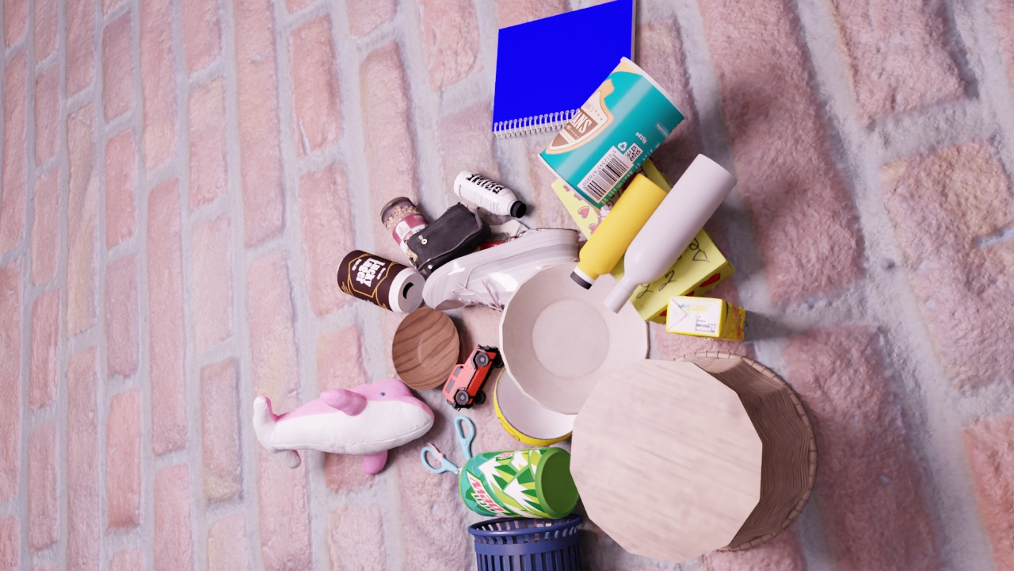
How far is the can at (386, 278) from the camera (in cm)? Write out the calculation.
Edge pixels: (338, 268), (422, 297)
Actual span ~ 13.5 cm
Span in the image = sqrt((422 - 338)**2 + (297 - 268)**2) = 89 px
Focal length ~ 730 px
Depth = focal length * actual span / span in the image = 730 * 13.5 / 89 = 110.7 cm
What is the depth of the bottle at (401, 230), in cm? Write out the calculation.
Edge pixels: (381, 211), (416, 259)
Actual span ~ 8.9 cm
Span in the image = sqrt((416 - 381)**2 + (259 - 211)**2) = 59 px
Depth = focal length * actual span / span in the image = 730 * 8.9 / 59 = 110.1 cm
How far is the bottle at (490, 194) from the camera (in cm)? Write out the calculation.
Edge pixels: (455, 178), (525, 213)
Actual span ~ 11.2 cm
Span in the image = sqrt((525 - 455)**2 + (213 - 178)**2) = 78 px
Depth = focal length * actual span / span in the image = 730 * 11.2 / 78 = 104.8 cm
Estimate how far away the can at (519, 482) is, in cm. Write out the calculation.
Edge pixels: (459, 489), (574, 482)
Actual span ~ 14.5 cm
Span in the image = sqrt((574 - 459)**2 + (489 - 482)**2) = 115 px
Depth = focal length * actual span / span in the image = 730 * 14.5 / 115 = 92.0 cm
